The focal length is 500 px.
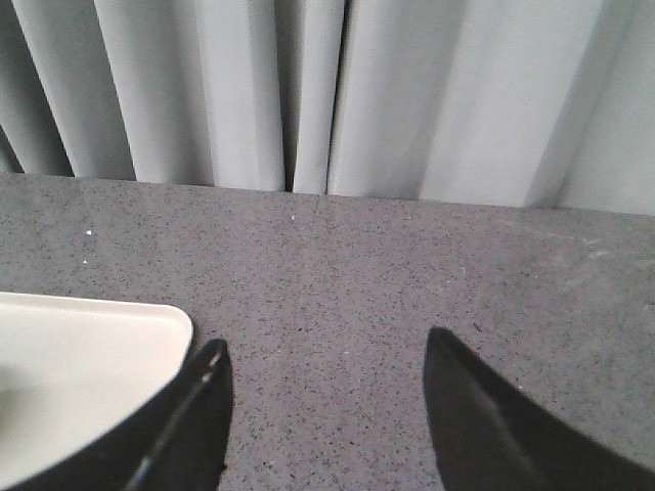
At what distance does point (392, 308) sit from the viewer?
1.577 ft

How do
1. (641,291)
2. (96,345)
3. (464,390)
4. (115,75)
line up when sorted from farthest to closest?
(115,75) → (641,291) → (96,345) → (464,390)

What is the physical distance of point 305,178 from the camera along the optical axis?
23.96 inches

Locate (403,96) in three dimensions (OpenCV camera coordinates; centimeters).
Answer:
(8.6, -14.9, 55.0)

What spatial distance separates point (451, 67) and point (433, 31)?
0.048 meters

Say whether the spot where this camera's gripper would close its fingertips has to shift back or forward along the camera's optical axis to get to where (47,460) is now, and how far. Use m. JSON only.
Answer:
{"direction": "forward", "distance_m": 0.248}

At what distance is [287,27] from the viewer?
518mm

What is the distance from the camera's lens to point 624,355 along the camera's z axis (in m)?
0.443

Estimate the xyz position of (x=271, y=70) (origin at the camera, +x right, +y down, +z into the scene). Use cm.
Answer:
(-5.5, -17.2, 53.0)

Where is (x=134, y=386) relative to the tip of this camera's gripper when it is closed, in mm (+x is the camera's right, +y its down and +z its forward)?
(-156, 91, 294)

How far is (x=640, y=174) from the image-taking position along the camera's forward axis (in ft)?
1.933

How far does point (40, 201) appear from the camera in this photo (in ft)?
1.967

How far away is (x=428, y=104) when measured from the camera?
0.570 m

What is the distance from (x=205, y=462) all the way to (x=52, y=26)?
58.2 centimetres

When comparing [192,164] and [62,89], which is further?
[192,164]

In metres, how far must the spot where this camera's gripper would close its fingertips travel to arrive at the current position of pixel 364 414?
0.302

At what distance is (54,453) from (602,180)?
2.045ft

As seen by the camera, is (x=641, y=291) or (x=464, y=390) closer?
(x=464, y=390)

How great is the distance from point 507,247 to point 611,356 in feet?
0.493

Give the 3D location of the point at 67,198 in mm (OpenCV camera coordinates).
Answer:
(-306, -41, 604)

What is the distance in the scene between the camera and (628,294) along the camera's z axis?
0.499 m

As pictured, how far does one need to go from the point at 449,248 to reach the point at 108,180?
1.388 feet

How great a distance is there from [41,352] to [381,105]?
0.402m

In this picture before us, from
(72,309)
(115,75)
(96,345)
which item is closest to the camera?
(96,345)

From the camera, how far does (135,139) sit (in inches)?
23.66

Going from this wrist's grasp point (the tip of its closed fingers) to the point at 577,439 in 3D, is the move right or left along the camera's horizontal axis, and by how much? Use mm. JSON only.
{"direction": "right", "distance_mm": 32}

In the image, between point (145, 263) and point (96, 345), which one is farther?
point (145, 263)
